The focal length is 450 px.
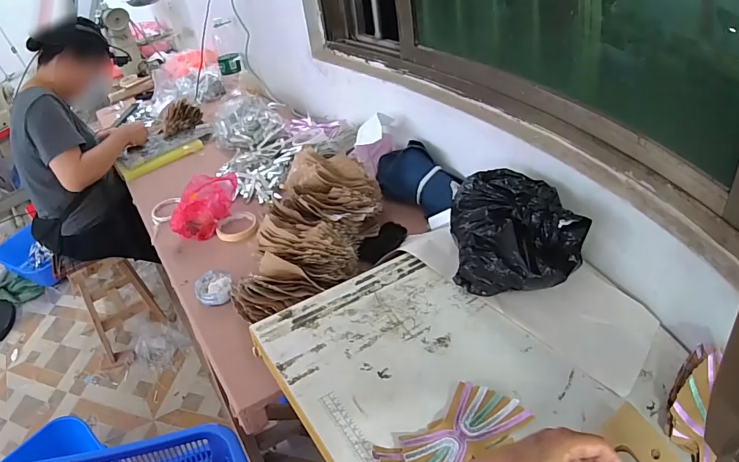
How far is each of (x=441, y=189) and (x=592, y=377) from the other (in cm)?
47.4

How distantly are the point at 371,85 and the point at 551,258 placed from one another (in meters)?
0.650

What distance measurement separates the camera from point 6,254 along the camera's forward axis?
1819mm

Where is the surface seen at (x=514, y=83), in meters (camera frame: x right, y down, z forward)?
(0.287, -0.282, 0.797)

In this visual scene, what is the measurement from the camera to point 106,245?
3.946 ft

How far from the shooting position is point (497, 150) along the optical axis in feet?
2.694

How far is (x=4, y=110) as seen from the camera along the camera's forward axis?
1.734 metres

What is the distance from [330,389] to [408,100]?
2.282ft

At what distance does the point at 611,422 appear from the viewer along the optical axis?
0.442 m

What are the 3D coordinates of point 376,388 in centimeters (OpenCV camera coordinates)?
(1.3, 18.7, 51.9)

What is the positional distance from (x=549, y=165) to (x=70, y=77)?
4.036 ft

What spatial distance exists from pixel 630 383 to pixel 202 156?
4.027 ft

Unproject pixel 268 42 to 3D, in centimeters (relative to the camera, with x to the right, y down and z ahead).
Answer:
(-30.4, -65.1, 141.3)

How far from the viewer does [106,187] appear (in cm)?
120.7

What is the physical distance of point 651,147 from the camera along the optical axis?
0.607m

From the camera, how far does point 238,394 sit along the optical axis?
605 millimetres

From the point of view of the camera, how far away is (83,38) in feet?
3.335
